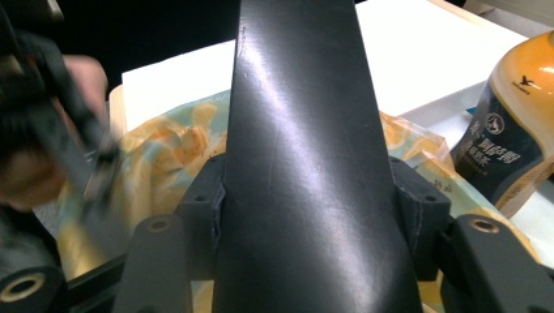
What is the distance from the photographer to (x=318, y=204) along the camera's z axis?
0.260ft

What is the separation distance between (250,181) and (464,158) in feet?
0.549

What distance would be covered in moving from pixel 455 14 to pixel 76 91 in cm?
51.5

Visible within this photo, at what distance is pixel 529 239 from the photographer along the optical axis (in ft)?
0.688

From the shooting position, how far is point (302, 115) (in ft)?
0.307

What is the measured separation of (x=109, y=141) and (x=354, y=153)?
105 millimetres

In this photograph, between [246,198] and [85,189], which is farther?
[85,189]

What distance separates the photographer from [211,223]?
7.1 cm

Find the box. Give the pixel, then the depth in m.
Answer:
(307, 118), 0.093 m

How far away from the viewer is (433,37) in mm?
400

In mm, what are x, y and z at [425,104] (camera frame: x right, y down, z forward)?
(141, -48, 267)

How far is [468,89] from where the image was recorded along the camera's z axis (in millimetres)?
278

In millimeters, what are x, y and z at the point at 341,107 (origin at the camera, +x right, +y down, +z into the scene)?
(22, -16, 95)

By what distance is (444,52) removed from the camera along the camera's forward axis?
0.372 meters

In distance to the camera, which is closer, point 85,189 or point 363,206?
point 363,206

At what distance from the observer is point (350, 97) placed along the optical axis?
97 millimetres

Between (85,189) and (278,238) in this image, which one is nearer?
(278,238)

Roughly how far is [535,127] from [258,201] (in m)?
0.146

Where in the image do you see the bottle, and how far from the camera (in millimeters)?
[512,137], 149 millimeters
